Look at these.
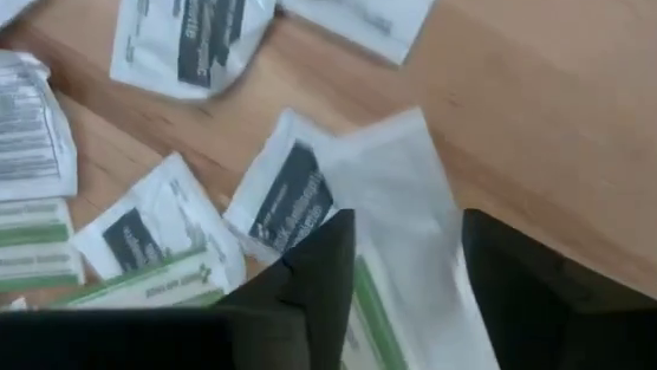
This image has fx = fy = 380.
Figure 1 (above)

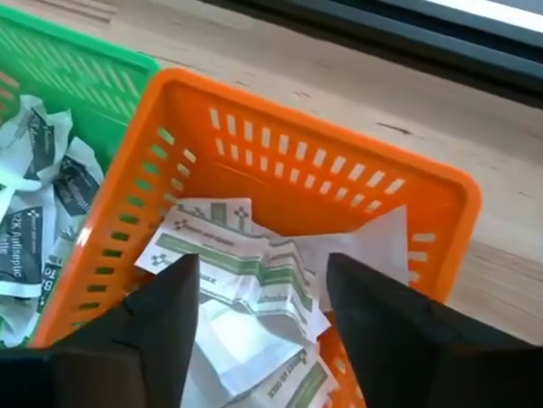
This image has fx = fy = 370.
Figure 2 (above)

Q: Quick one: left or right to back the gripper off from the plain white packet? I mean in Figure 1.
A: Right
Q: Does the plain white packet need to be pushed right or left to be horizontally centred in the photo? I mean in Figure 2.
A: Right
